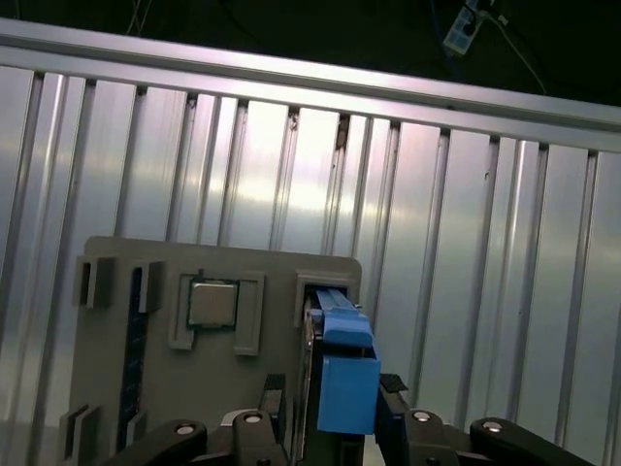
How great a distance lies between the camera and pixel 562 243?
0.30m

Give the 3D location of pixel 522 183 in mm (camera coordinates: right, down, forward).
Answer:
(170, -43, 303)

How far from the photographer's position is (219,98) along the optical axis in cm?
30.0

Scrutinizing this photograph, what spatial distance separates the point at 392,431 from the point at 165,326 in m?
0.21

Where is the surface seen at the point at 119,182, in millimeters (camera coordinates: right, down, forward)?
(-146, -43, 296)

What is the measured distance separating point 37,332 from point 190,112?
0.678ft

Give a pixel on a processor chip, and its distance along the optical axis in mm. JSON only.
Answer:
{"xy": [213, 303], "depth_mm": 277}

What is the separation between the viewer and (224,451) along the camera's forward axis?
10.1 cm

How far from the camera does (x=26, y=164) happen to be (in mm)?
296

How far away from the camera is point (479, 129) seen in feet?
0.99

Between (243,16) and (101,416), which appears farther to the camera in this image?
(243,16)

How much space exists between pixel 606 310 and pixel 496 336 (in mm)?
91

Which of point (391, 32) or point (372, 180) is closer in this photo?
point (372, 180)

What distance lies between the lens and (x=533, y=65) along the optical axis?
3.854ft

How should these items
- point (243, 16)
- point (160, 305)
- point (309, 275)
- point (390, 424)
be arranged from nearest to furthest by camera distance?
point (390, 424), point (309, 275), point (160, 305), point (243, 16)

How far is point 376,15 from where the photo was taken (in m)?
1.16

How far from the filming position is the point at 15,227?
0.29 m

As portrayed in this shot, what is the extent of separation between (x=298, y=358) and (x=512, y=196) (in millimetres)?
211
